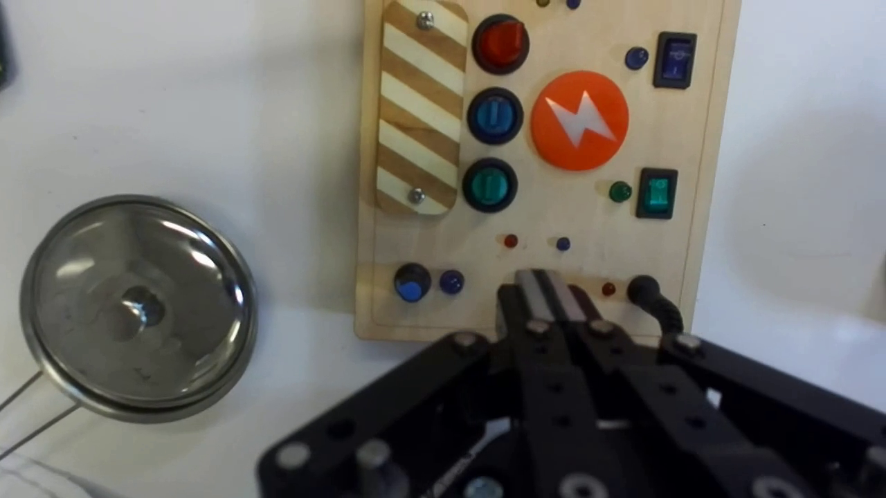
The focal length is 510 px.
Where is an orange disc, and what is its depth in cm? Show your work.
Position in the image: (581, 155)
Opposite edges: (579, 70), (579, 171)
Size in the image = 171 - 70 = 101 px
Actual size: about 3.9 cm
Depth = focal length * actual size / size in the image = 510 * 3.9 / 101 = 19.7 cm
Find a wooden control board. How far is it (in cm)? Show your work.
Position in the image: (443, 243)
Opposite edges: (360, 166), (714, 173)
Size in the image = sqrt((714 - 360)^2 + (173 - 166)^2) = 354 px
Actual size: about 14.8 cm
Depth = focal length * actual size / size in the image = 510 * 14.8 / 354 = 21.3 cm
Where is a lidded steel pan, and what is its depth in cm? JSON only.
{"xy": [138, 304], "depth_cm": 20.9}
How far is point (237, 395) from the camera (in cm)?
25.1
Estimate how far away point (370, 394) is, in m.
0.102
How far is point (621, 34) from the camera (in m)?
0.202
